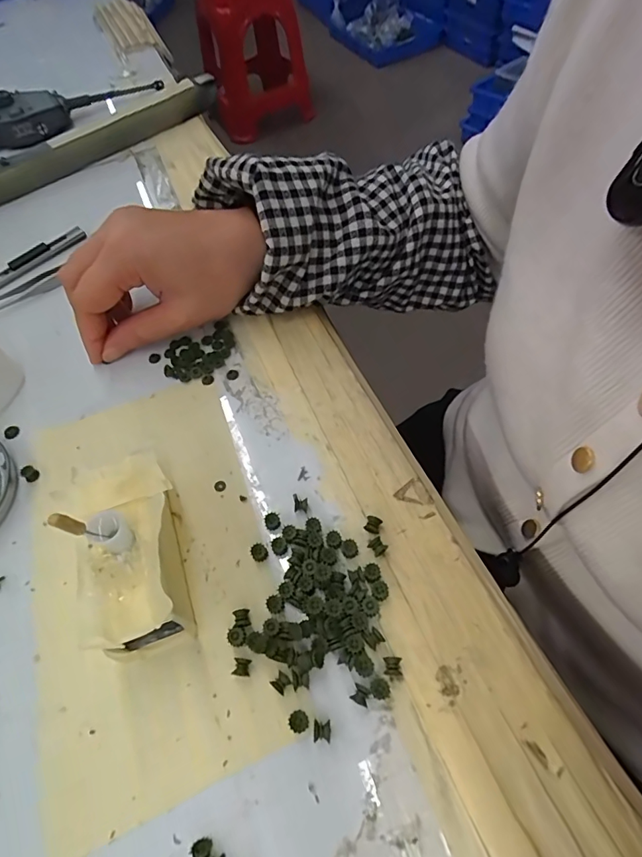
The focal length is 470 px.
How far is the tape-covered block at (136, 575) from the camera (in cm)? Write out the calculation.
Opposite edges: (108, 466), (139, 637)
True size ≈ 7.7 cm
Size in pixels = √((139 − 108)² + (637 − 466)²) = 174 px
Depth = focal length × true size ÷ size in pixels = 470 × 7.7 ÷ 174 = 20.8 cm
